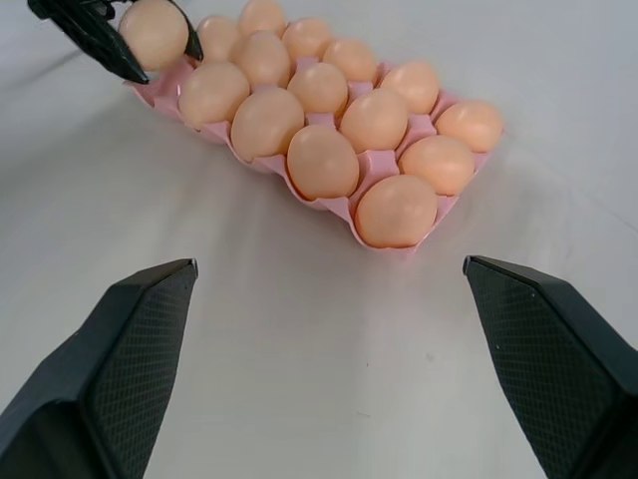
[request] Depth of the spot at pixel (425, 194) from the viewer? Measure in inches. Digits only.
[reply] 7.4
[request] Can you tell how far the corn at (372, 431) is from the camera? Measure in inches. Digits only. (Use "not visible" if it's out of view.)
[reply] not visible
